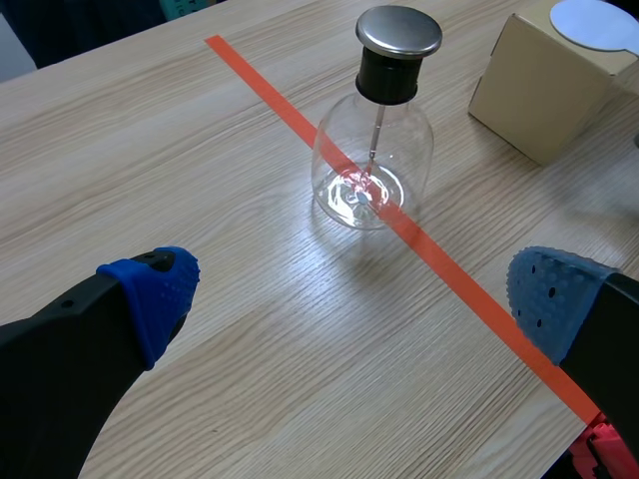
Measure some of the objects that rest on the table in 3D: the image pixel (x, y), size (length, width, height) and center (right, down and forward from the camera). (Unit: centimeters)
clear glass bottle: [373, 149]; [8.5, 5.6, 15.4]; [3.9, -6.9, 28.0] cm

